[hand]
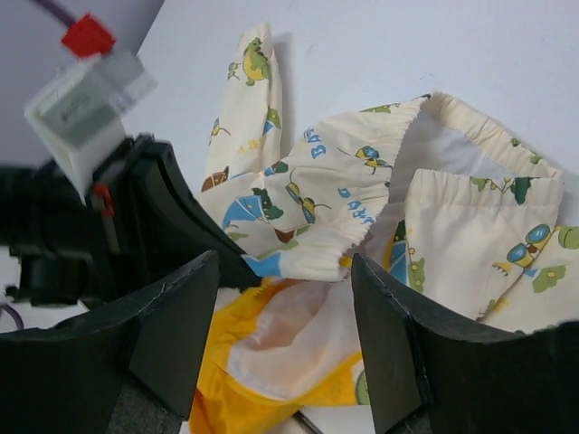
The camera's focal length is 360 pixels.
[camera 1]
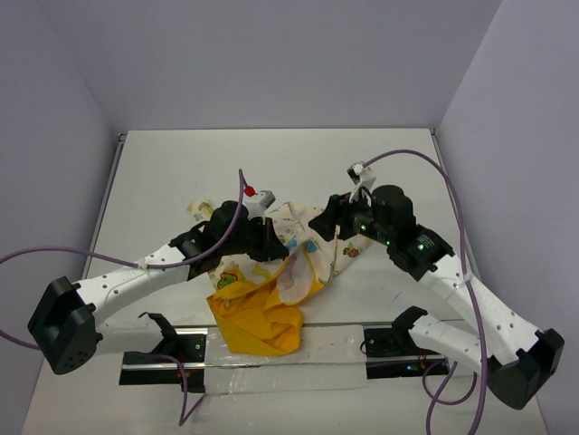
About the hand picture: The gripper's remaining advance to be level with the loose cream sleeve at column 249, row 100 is 0.33m.
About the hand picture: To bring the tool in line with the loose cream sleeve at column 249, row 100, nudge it left.
